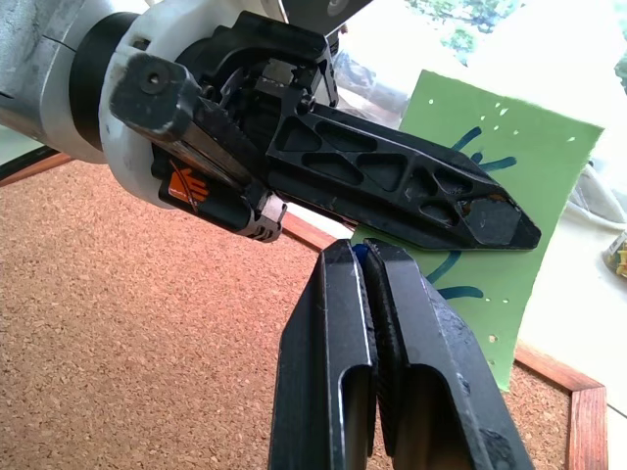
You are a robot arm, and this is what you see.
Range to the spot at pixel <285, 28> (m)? About 0.109m
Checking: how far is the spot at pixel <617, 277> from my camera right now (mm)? About 273mm
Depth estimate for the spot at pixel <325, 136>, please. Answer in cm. About 10.8cm
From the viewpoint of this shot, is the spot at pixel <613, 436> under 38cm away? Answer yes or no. Yes
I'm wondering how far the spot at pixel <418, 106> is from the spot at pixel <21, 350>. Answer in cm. About 20.0cm
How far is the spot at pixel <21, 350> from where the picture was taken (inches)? About 6.9in
